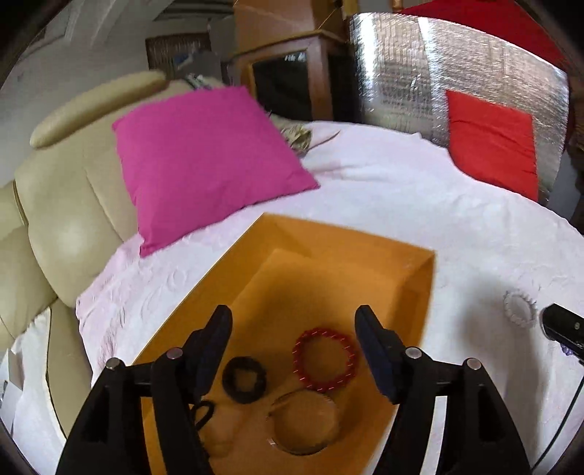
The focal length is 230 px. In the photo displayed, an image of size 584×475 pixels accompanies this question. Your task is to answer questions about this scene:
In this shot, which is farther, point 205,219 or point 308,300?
point 205,219

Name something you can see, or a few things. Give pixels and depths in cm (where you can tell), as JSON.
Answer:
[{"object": "red bead bracelet", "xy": [326, 360]}, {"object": "magenta cushion", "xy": [204, 161], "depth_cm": 36.3}, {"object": "orange box", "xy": [420, 292], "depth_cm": 17.5}, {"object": "black ring", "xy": [244, 380]}, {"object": "clear bangle", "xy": [305, 424]}, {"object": "red cushion", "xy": [493, 143]}]

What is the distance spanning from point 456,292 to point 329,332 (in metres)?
0.164

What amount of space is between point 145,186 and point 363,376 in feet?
1.395

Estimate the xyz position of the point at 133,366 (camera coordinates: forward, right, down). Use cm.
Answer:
(6.5, -6.4, 4.6)

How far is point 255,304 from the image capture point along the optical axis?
0.792 ft

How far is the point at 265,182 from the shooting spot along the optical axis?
1.352 feet

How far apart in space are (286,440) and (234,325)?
0.131 m

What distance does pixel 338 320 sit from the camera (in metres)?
0.209

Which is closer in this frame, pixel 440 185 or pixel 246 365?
pixel 246 365

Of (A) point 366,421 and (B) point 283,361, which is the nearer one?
(A) point 366,421

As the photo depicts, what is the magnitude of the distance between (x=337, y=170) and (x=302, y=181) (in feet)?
0.398

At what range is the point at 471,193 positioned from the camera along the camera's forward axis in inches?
15.12

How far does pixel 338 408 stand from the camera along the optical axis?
0.485 ft

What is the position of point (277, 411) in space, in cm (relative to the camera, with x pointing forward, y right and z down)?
(15.3, -1.1, 13.4)

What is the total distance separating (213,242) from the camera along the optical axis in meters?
0.354

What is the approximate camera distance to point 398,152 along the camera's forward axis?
1.559ft

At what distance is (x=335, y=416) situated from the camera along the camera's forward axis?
0.143 meters
